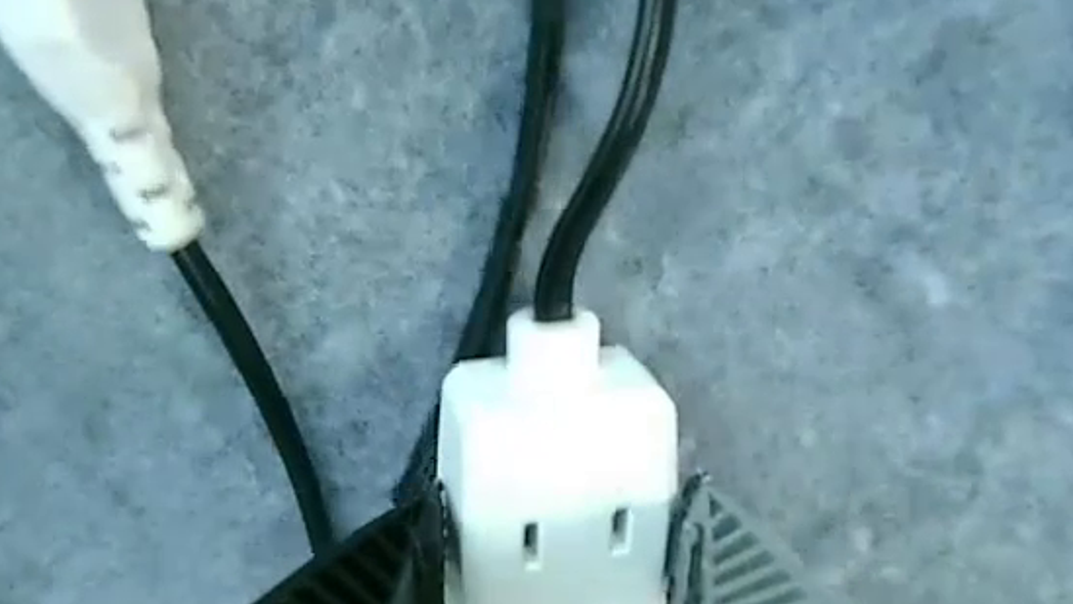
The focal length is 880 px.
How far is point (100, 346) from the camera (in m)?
0.126
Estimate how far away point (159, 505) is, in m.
0.137
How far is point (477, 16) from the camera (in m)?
0.106
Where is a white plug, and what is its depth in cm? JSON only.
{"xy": [557, 431], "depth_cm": 11.2}
